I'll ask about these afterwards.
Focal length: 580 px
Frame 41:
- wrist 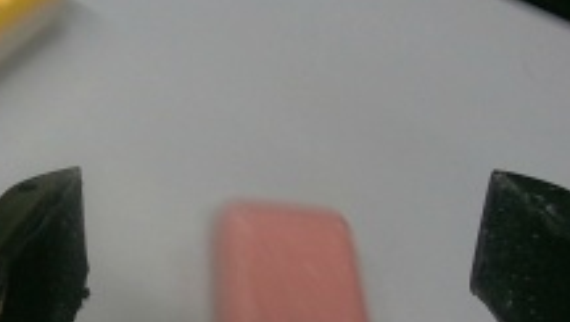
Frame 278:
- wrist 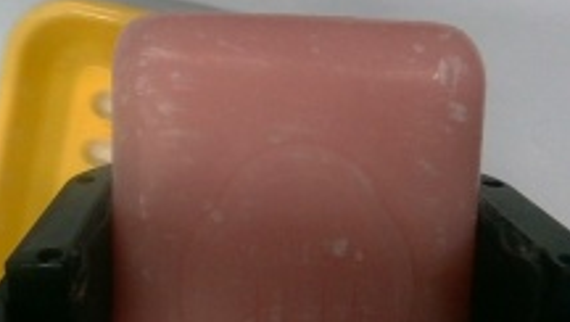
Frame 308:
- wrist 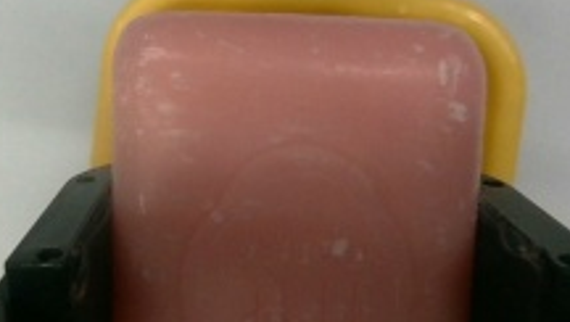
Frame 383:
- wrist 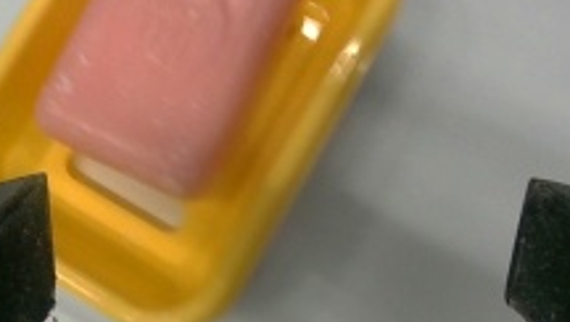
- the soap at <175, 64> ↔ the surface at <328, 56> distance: 4.5 centimetres.
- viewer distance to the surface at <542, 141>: 19.2 centimetres.
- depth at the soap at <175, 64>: 15.2 centimetres.
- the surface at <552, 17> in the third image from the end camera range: 23.3 centimetres.
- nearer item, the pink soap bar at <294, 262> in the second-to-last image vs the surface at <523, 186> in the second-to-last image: The pink soap bar at <294, 262> in the second-to-last image.
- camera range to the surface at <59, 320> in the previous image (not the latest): 6.4 centimetres.
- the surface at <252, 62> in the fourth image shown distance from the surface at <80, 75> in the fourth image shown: 4.7 centimetres.
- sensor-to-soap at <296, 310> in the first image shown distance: 19.7 centimetres.
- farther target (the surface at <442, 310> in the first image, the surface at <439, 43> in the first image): The surface at <439, 43> in the first image.
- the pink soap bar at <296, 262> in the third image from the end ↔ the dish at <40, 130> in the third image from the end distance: 14.8 centimetres.
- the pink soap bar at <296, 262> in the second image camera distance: 7.0 centimetres.
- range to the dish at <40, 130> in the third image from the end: 18.9 centimetres.
